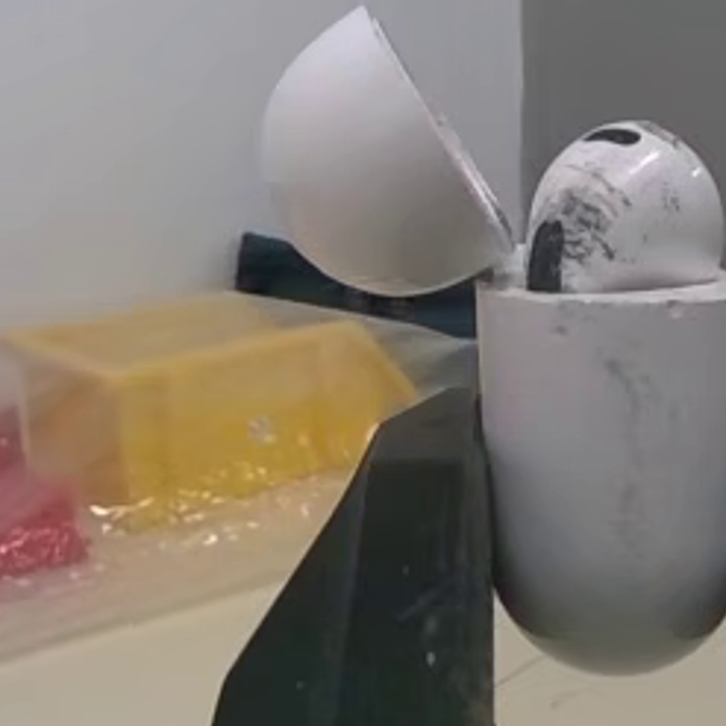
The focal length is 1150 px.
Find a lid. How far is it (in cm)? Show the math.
Pixel: (380, 198)
Edges: (292, 65), (438, 285)
Size in pixels = √((438 − 292)² + (285 − 65)²) = 264 px
Real size ≈ 1.9 cm
Distance from the camera = focal length × real size / size in pixels = 1150 × 1.9 / 264 = 8.3 cm
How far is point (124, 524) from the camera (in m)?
0.497
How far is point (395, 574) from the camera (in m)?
0.070
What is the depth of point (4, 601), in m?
0.436
